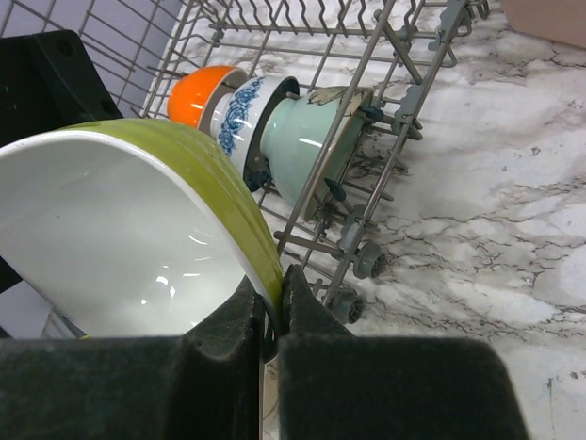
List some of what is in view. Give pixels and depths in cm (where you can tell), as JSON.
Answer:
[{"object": "rack", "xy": [368, 184]}, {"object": "orange bowl", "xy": [194, 89], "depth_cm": 37.5}, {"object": "green bowl", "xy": [134, 232], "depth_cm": 16.5}]

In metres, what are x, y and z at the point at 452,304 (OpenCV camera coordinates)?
(0.134, 0.071, 0.306)

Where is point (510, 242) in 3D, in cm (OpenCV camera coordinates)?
(17.4, 1.8, 29.2)

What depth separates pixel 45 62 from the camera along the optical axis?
17.4 centimetres

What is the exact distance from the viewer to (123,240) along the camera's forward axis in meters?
0.167

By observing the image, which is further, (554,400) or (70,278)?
(554,400)

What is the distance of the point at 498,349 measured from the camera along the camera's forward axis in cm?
27.9

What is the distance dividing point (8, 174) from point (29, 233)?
3.7cm

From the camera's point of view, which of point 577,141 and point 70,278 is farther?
point 577,141

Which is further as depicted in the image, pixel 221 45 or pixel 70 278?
pixel 221 45

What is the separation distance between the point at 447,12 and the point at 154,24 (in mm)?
556

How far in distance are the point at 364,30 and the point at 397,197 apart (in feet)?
0.659

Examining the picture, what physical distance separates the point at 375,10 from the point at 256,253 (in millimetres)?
416

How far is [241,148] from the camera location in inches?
12.52

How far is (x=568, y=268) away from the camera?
0.266m

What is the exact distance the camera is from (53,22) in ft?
1.855

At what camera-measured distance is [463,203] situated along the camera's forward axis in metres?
0.321

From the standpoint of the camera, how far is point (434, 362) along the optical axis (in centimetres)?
3.2
